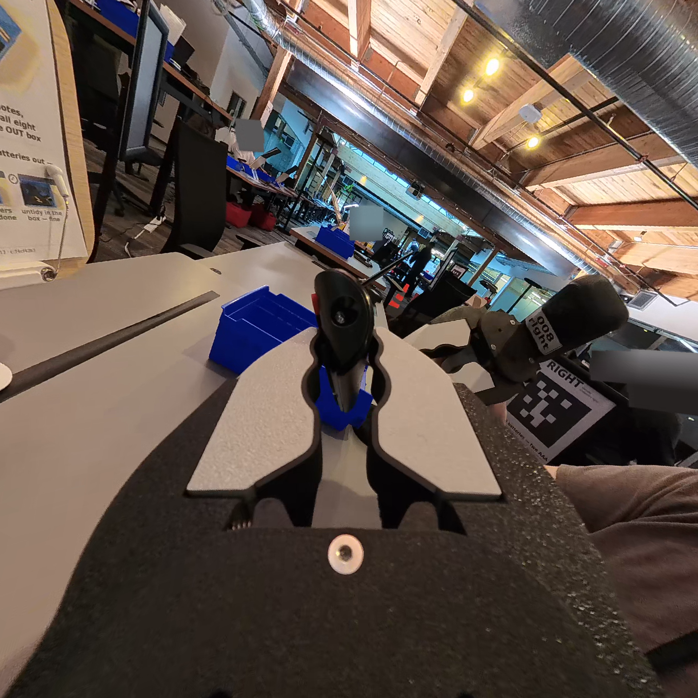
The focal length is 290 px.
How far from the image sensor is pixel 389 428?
0.078m

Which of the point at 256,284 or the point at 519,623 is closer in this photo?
the point at 519,623

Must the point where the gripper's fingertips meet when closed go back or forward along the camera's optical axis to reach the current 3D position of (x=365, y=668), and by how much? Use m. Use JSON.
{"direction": "back", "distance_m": 0.106}

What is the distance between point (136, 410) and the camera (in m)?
0.348

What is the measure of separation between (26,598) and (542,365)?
1.009 m

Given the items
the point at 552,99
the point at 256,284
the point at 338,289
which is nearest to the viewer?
the point at 338,289

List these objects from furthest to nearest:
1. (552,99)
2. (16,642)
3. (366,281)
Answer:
1. (552,99)
2. (366,281)
3. (16,642)

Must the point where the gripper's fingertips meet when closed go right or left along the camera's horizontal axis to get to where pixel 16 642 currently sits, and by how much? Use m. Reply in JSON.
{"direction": "left", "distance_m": 0.203}

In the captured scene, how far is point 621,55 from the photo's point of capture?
1763mm

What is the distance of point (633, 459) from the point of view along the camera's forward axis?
52.98 inches

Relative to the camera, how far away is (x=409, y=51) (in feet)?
14.749

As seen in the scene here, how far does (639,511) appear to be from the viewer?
1.130ft

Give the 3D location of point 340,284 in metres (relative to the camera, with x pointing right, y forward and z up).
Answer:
(-0.003, 0.109, 0.024)

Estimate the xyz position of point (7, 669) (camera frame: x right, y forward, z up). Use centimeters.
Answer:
(-19.9, 17.1, -18.7)

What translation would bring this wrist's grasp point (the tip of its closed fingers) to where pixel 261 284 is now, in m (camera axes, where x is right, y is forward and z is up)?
(-0.304, 0.880, 0.219)

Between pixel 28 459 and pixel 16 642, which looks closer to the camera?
pixel 16 642

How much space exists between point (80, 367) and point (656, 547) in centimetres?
66.6

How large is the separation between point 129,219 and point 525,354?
127.94 inches

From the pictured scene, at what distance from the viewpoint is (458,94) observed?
4.643m

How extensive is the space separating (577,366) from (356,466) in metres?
0.676

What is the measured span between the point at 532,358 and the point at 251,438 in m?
0.285

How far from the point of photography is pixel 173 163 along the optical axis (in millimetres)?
2695

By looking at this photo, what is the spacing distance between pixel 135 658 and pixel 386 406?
0.213 ft

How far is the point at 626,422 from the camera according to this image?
1.356 meters

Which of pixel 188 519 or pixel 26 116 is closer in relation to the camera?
pixel 188 519

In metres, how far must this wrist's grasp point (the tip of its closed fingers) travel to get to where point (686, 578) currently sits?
0.405

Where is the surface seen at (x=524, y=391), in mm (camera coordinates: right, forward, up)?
(519, 867, -126)
